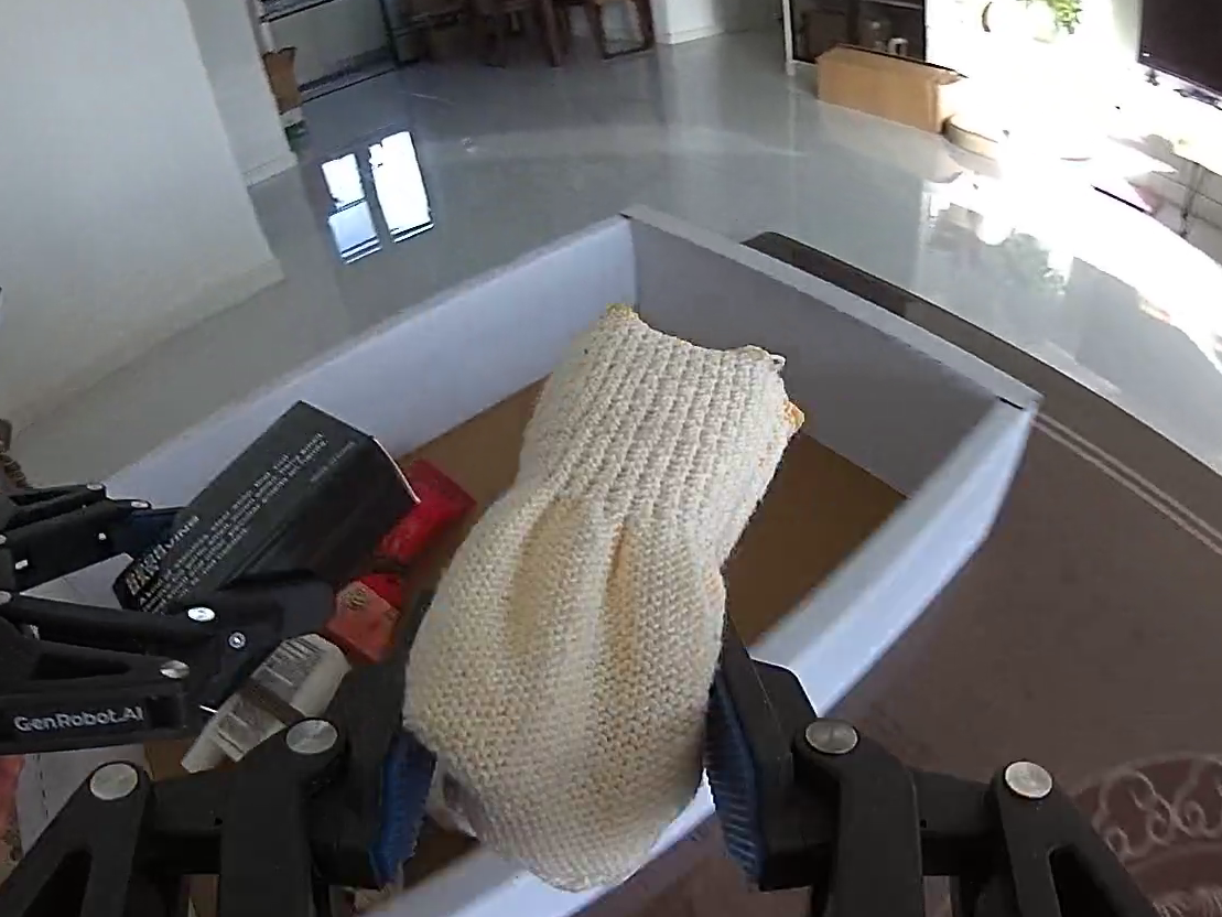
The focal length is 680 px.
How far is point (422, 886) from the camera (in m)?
0.164
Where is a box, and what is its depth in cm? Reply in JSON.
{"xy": [911, 92], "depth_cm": 214.0}
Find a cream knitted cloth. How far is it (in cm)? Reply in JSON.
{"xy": [568, 639], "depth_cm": 9.5}
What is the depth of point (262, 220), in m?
2.508
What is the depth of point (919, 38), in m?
2.302
